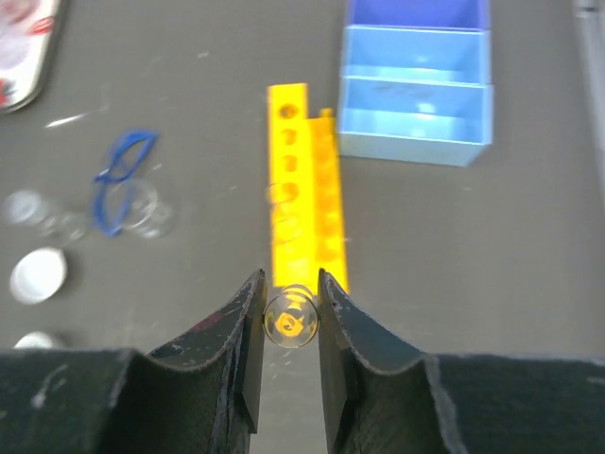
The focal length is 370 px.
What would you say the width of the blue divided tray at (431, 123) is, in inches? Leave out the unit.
3.6
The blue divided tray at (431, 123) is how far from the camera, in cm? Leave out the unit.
49.5
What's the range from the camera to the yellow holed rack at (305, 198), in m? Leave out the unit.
0.389
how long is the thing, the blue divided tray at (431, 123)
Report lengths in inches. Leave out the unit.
7.4
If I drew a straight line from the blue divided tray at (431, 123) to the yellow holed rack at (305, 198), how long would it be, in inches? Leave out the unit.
9.0
